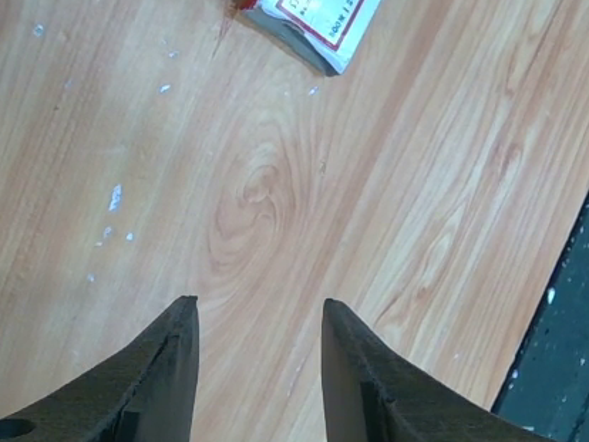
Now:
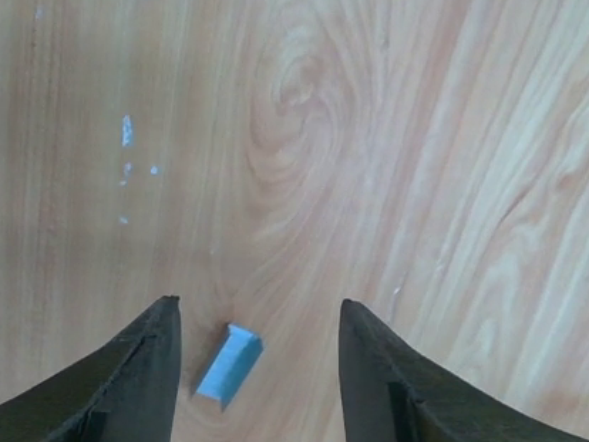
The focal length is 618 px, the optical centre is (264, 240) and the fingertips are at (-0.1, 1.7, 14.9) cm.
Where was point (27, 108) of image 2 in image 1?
[33, 161]
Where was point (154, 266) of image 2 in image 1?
[108, 323]
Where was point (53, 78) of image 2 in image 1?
[64, 140]
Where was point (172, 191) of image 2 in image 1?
[140, 257]
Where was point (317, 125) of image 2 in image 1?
[265, 222]
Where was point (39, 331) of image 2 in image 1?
out of view
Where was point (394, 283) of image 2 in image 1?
[297, 362]
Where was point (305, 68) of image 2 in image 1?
[265, 175]
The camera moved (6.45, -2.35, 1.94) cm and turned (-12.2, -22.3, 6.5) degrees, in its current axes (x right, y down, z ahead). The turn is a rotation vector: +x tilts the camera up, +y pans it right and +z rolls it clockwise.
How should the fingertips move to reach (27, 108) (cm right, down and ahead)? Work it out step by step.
In image 1: (33, 161)
Lens distortion: small
Corrected for the turn = (33, 161) rotated by (12.2, 22.3, -6.5) degrees = (265, 44)
Parallax in x = 265 - 27 = 238 px
Pixels from centre = 265 - 264 = 1 px
Depth = (focal length * move right - pixels from centre * move ahead) / parallax = (618 * 6.45 - 1 * 1.94) / 238 = (3986.1 - 1.94) / 238 = 3984.16 / 238 = 16.7 cm
Right of the camera = (x - centre x) * depth / focal length = (27 - 264) * 16.7 / 618 = -6.4 cm
Down from the camera = (y - centre y) * depth / focal length = (108 - 240) * 16.7 / 618 = -3.6 cm
Offset = (right, down, depth) - fingertips = (-6.4, -3.6, 16.7) - (-0.1, 1.7, 14.9) = (-6.3, -5.3, 1.8) cm
If I closed now, would that point be between the fingertips? no
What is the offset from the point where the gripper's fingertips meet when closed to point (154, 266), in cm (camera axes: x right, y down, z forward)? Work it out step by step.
In image 1: (108, 323)
Lens distortion: small
Corrected for the turn = (108, 323) rotated by (12.2, 22.3, -6.5) degrees = (356, 192)
Parallax in x = 356 - 154 = 202 px
Pixels from centre = 356 - 264 = 92 px
Depth = (focal length * move right - pixels from centre * move ahead) / parallax = (618 * 6.45 - 92 * 1.94) / 202 = (3986.1 - 178.48) / 202 = 3807.62 / 202 = 18.8 cm
Right of the camera = (x - centre x) * depth / focal length = (154 - 264) * 18.8 / 618 = -3.3 cm
Down from the camera = (y - centre y) * depth / focal length = (266 - 240) * 18.8 / 618 = 0.8 cm
Offset = (right, down, depth) - fingertips = (-3.3, 0.8, 18.8) - (-0.1, 1.7, 14.9) = (-3.2, -0.9, 3.9) cm
If I closed now, would that point be between the fingertips? no
